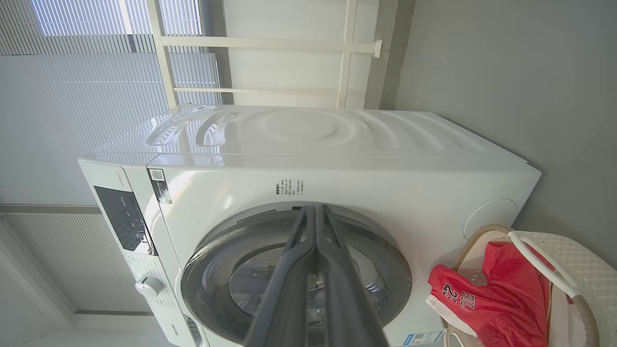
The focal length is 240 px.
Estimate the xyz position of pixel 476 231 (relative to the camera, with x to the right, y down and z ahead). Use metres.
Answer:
(0.287, 0.100, 0.393)

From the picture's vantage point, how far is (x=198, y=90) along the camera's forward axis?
1.020 m

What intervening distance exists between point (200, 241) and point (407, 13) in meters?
0.958

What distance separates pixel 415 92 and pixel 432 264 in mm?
587

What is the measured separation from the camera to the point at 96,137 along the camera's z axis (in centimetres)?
111.9

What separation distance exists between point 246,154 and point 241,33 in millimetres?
775

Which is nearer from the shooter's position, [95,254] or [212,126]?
[212,126]

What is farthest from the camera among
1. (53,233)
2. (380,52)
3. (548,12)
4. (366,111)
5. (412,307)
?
(53,233)

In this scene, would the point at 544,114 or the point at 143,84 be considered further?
the point at 143,84

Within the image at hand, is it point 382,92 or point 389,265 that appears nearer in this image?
point 389,265

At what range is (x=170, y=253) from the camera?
1.486ft

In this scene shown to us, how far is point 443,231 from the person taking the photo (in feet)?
1.421

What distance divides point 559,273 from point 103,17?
152.4cm

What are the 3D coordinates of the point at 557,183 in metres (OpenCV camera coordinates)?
(0.415, 0.020, 0.373)

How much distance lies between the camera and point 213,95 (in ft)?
3.432

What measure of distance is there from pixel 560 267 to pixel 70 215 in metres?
1.967

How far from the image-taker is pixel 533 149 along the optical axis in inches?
16.36

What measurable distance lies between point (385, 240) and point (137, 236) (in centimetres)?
45.7

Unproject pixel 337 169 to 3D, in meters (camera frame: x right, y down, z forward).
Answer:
(0.047, -0.003, 0.376)

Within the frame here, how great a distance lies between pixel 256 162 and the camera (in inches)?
15.30

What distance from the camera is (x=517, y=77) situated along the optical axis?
0.447 metres

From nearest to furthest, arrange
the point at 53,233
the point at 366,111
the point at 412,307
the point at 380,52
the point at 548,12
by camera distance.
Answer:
the point at 548,12, the point at 412,307, the point at 366,111, the point at 380,52, the point at 53,233

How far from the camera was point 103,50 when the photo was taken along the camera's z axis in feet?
3.140
